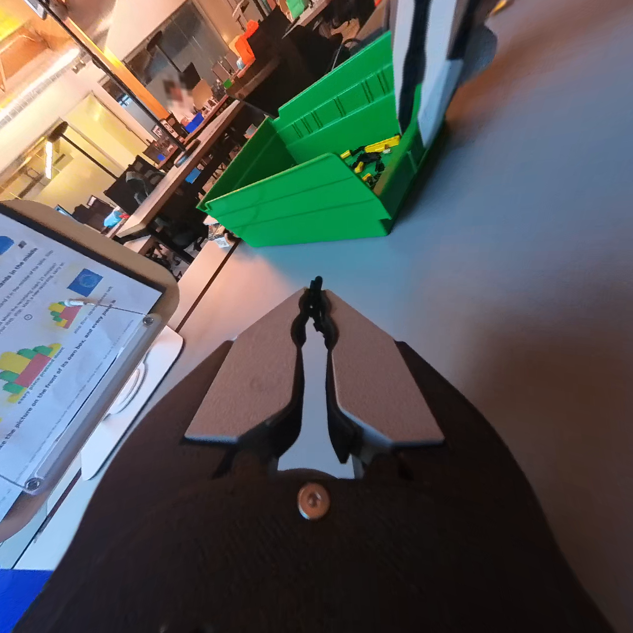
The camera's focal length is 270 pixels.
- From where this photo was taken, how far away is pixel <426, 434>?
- 2.6 in
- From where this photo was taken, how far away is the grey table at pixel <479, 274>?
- 7.6 in
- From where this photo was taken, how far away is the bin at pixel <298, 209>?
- 11.4 in
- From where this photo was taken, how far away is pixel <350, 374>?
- 3.2 in
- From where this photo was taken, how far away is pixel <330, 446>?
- 7.4 in
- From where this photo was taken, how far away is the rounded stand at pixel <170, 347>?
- 16.9 in
